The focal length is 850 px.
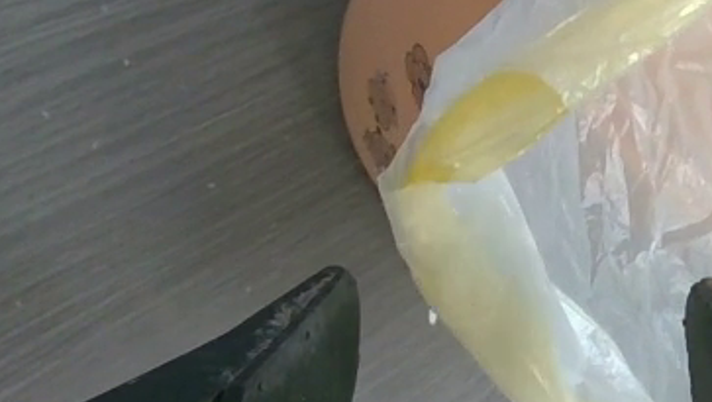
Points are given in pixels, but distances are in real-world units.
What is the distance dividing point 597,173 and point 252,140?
258mm

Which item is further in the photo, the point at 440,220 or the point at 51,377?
the point at 51,377

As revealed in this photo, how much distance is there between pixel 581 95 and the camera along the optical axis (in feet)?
0.434

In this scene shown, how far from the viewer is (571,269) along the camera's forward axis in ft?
0.670

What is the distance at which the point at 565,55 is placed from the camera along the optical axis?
13.1cm

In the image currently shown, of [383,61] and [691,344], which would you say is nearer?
[691,344]

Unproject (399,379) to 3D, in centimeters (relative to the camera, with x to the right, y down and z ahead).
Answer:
(2.4, 9.2, 44.6)

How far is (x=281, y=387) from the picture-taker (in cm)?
10.7

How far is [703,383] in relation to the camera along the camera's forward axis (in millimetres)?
124

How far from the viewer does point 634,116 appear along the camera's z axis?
0.219m

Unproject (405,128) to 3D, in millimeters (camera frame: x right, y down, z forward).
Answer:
(21, -30, 355)

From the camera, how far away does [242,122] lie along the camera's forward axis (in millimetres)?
445

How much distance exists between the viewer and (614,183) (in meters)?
0.214

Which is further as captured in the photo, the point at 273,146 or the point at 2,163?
the point at 273,146

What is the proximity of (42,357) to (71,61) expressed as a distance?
5.32 inches

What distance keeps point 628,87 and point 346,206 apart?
246 millimetres

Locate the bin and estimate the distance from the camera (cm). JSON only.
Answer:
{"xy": [428, 6], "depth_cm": 30.7}

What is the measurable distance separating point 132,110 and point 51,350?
0.114m
